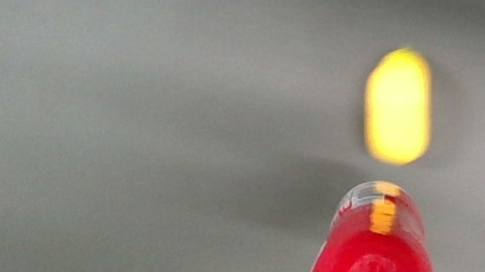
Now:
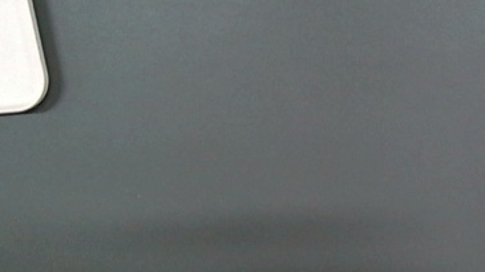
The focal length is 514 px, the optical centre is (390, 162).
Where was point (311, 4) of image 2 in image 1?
[195, 159]
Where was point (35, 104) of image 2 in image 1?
out of view
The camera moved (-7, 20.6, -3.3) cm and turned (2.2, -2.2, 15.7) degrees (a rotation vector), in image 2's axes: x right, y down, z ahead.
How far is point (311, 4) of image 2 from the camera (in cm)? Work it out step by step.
Match in image 1: (195, 159)
Lens distortion: small
Corrected for the turn = (195, 159) rotated by (-2.2, 2.2, -15.7) degrees = (226, 228)
Disparity in y = 228 - 4 = 224 px
Pixels from centre = 228 - 162 = 66 px
Depth = (focal length * move down - pixels from centre * move ahead) / disparity = (514 * 20.6 - 66 * (-3.3)) / 224 = (10588.4 - (-217.8)) / 224 = 10806.2 / 224 = 48.2 cm
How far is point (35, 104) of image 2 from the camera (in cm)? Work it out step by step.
Match in image 1: out of view, so can't triangulate
Depth: about 50.5 cm
